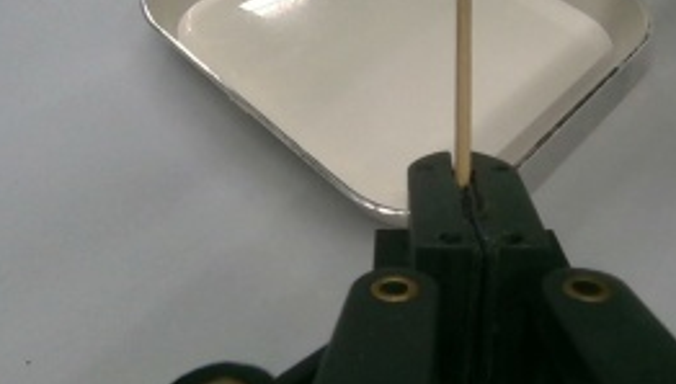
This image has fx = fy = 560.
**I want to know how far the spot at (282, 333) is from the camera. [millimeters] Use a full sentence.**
The camera is separated from the spot at (282, 333) by 154 mm.

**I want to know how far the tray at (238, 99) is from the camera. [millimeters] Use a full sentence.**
The camera is separated from the tray at (238, 99) by 176 mm.

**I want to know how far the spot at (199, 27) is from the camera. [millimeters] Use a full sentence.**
The camera is separated from the spot at (199, 27) by 218 mm.

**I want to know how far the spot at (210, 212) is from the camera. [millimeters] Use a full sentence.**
The camera is separated from the spot at (210, 212) by 175 mm.

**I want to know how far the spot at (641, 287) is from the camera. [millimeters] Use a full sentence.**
The camera is separated from the spot at (641, 287) by 158 mm.

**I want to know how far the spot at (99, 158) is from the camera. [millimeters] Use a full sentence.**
The camera is separated from the spot at (99, 158) by 187 mm.

